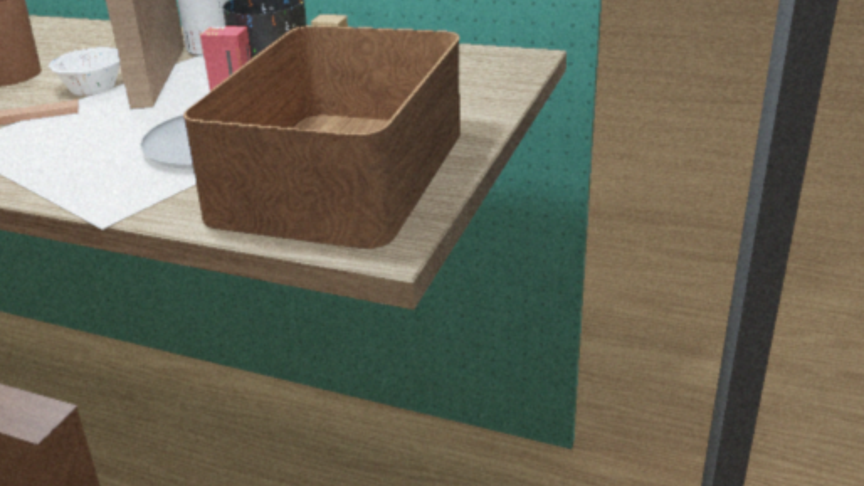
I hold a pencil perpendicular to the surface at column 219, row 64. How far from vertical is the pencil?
About 90°.
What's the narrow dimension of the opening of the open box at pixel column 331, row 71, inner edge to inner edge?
About 17.2 cm.
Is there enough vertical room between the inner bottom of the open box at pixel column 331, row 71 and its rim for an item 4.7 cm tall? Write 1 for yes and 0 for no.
1
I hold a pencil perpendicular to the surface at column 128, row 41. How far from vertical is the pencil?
About 90°.
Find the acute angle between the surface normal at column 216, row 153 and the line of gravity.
About 90°.
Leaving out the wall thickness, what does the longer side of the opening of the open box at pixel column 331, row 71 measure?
About 24.3 cm.
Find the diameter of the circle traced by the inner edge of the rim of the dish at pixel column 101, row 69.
About 8.1 cm.
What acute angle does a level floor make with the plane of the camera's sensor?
About 59°.
